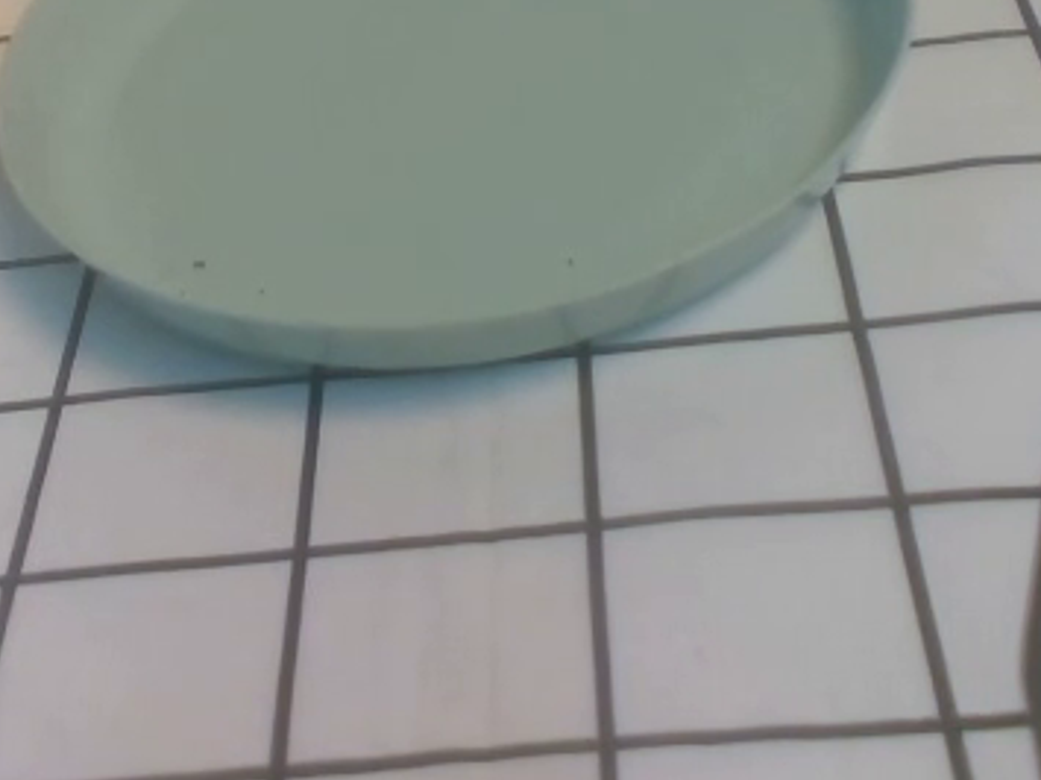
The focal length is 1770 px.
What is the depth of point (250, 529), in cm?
31.1
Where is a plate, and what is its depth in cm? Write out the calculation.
Position in the image: (447, 80)
Opposite edges: (1, 154), (906, 3)
Size in pixels = √((906 − 1)² + (154 − 3)²) = 918 px
True size ≈ 19.1 cm
Depth = focal length × true size ÷ size in pixels = 1770 × 19.1 ÷ 918 = 36.8 cm
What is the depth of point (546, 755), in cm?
26.9
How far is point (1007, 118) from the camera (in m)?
0.368
